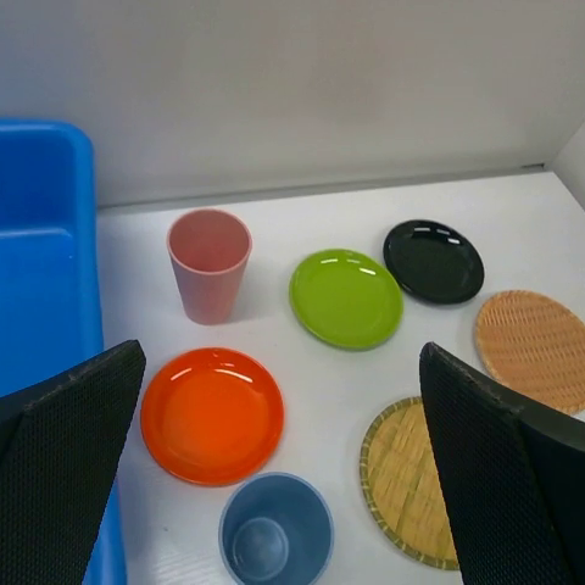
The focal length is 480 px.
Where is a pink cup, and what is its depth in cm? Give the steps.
Position in the image: (209, 243)
Endpoints: (176, 275), (248, 256)
Size in pixels = sqrt((248 - 176)^2 + (275 - 256)^2) = 74 px
Physical size ≈ 8.2 cm
Depth = focal length * physical size / size in pixels = 480 * 8.2 / 74 = 53.2 cm
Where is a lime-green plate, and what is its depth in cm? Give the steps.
Position in the image: (344, 295)
Endpoints: (293, 273), (397, 324)
Size in pixels = sqrt((397 - 293)^2 + (324 - 273)^2) = 116 px
Physical size ≈ 14.9 cm
Depth = focal length * physical size / size in pixels = 480 * 14.9 / 116 = 61.7 cm
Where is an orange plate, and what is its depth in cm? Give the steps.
Position in the image: (212, 411)
Endpoints: (141, 416), (283, 416)
Size in pixels = 283 - 141 = 142 px
Physical size ≈ 14.8 cm
Depth = focal length * physical size / size in pixels = 480 * 14.8 / 142 = 50.0 cm
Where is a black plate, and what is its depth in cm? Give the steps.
Position in the image: (432, 261)
Endpoints: (387, 239), (480, 286)
Size in pixels = sqrt((480 - 387)^2 + (286 - 239)^2) = 104 px
Physical size ≈ 14.7 cm
Depth = focal length * physical size / size in pixels = 480 * 14.7 / 104 = 67.8 cm
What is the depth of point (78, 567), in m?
0.105
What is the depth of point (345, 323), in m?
0.609
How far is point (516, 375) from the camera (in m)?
0.599
